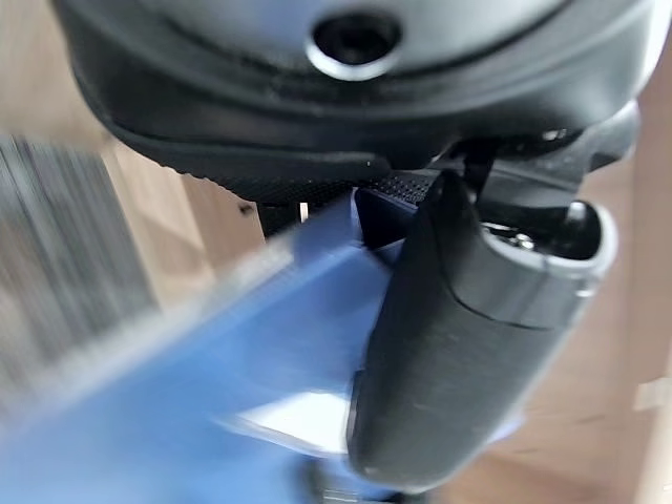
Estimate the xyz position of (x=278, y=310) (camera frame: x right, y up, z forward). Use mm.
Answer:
(-22, -14, 97)

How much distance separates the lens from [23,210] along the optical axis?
51.8cm

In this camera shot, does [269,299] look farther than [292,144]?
Yes

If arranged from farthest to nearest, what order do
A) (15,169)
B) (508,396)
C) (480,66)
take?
1. (15,169)
2. (508,396)
3. (480,66)

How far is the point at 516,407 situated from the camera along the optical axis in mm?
68

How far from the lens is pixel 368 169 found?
0.204 ft

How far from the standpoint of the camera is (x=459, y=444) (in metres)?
0.072

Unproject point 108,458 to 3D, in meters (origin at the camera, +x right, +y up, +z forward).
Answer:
(-0.105, -0.084, 0.136)

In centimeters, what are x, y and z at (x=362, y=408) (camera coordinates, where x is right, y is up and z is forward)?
(0.3, -3.8, 8.3)

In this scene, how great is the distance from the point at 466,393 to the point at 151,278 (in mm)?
732

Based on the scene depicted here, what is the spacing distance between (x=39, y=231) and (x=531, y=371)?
29.32 inches

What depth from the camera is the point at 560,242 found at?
0.184ft

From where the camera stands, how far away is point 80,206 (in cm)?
58.5

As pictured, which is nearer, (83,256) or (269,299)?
(269,299)

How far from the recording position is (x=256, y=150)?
5.6 centimetres

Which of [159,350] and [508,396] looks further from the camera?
[159,350]

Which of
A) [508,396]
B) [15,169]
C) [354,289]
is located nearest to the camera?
[508,396]

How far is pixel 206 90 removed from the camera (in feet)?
0.160

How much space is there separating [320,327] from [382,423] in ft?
0.112

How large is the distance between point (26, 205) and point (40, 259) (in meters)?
0.093

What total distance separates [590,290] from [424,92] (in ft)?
0.141

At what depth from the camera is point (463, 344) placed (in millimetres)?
61

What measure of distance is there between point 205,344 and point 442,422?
3.14 inches
